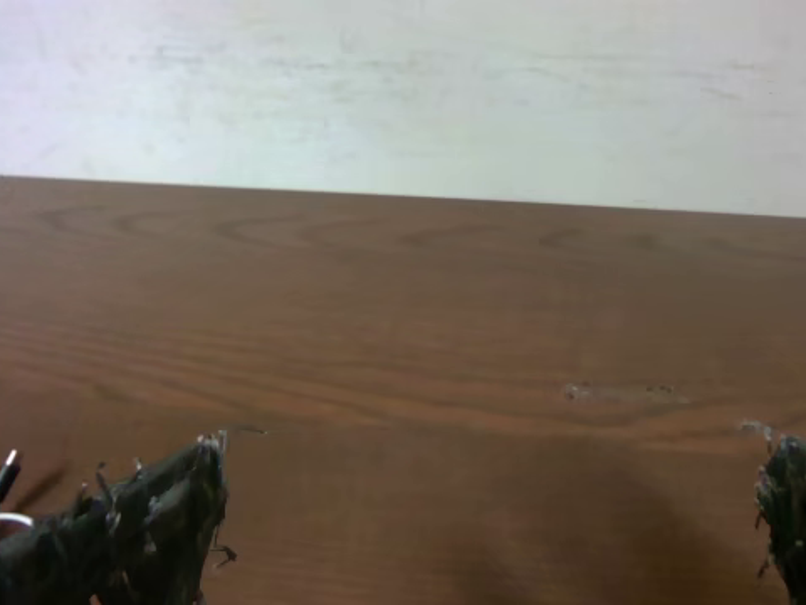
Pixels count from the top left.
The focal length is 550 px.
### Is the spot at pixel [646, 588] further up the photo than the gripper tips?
No.

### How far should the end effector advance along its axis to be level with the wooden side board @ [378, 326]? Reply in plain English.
Only counting the approach direction, the wooden side board @ [378, 326] is forward of the fingertip plane by 29.6 cm.

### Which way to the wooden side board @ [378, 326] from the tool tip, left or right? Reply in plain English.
Horizontally, the wooden side board @ [378, 326] is offset from the gripper to the left.

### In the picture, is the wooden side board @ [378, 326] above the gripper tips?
Yes.

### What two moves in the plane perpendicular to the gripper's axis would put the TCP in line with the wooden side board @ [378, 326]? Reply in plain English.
To center the wooden side board @ [378, 326] on the tool axis, the gripper moves 7.9 cm left and 11.9 cm down.

